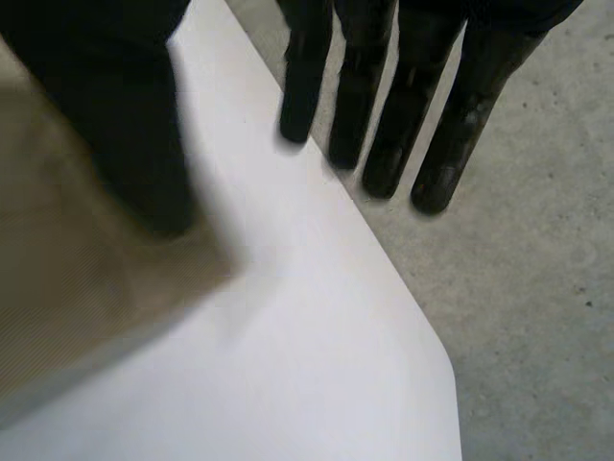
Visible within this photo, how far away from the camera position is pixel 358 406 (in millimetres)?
289

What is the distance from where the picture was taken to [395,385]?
1.198 ft

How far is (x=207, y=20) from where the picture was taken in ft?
1.551

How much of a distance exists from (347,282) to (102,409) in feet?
0.955

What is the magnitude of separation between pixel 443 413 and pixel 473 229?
25.2cm

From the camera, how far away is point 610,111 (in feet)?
1.505

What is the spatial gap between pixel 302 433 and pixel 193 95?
0.976ft

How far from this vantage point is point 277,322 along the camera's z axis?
26.3 centimetres

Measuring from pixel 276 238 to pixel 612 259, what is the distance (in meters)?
0.467

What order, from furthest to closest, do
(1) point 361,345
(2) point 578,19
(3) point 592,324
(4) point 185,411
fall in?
(3) point 592,324 > (2) point 578,19 > (1) point 361,345 > (4) point 185,411

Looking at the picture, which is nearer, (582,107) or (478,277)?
(582,107)

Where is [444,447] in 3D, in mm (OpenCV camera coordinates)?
(148, 231, 394)

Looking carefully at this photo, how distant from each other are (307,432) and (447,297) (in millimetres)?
418

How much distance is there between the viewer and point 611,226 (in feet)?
1.606

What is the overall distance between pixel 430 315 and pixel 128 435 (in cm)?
53.2

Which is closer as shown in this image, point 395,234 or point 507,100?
point 507,100

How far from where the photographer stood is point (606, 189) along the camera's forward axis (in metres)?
0.481

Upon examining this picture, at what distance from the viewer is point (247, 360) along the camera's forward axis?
0.715 feet

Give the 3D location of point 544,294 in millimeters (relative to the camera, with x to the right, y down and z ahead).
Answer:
(345, 96, 537)

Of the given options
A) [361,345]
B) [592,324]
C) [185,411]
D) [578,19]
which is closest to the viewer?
[185,411]

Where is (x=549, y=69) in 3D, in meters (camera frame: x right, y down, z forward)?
(0.306, -0.197, 0.466)

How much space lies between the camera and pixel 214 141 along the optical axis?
0.342 m

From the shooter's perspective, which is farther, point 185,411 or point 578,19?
point 578,19
